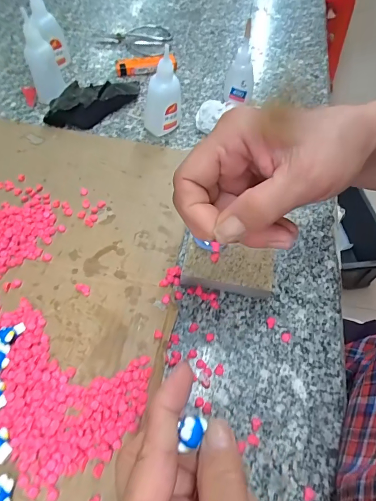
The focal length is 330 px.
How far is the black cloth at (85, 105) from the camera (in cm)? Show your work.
Edges: (43, 121), (138, 82)
True size ≈ 12.3 cm
Apparent size = √((138 − 43)² + (121 − 82)²) = 103 px
Depth = focal length × true size ÷ apparent size = 330 × 12.3 ÷ 103 = 39.4 cm
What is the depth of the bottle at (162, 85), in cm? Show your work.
Edges: (168, 44), (160, 137)
True size ≈ 9.9 cm
Apparent size = √((168 − 160)² + (137 − 44)²) = 93 px
Depth = focal length × true size ÷ apparent size = 330 × 9.9 ÷ 93 = 35.1 cm
